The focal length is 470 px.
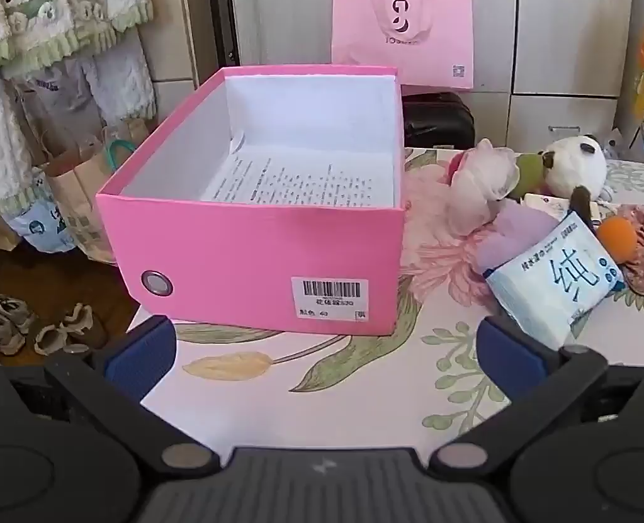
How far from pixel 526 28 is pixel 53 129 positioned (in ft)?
4.909

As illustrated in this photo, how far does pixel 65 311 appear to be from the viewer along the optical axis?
1265 mm

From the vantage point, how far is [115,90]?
1157mm

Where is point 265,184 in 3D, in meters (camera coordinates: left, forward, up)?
(0.061, 0.500, 0.083)

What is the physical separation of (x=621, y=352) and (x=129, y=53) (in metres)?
1.291

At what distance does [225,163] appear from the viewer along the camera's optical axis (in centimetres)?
53.3

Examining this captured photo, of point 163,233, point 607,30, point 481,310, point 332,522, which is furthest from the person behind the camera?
point 607,30

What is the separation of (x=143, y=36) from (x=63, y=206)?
1.739ft

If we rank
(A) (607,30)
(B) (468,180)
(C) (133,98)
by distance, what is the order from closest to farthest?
(B) (468,180)
(A) (607,30)
(C) (133,98)

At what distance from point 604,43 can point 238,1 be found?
0.964 meters

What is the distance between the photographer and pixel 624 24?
944mm

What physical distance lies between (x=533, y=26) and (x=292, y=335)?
3.483 ft

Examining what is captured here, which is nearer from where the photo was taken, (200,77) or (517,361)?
(517,361)

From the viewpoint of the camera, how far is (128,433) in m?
0.067

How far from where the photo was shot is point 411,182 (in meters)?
0.501

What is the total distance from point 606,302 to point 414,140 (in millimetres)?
692

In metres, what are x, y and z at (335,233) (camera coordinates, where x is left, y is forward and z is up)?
(-0.008, 0.276, 0.017)

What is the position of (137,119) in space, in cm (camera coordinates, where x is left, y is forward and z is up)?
(52.6, 122.1, 39.3)

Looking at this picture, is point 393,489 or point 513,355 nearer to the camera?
point 393,489

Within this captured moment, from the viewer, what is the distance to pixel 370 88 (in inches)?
19.32

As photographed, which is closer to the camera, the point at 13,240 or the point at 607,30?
the point at 607,30

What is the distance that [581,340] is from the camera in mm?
313

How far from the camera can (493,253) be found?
1.150 ft
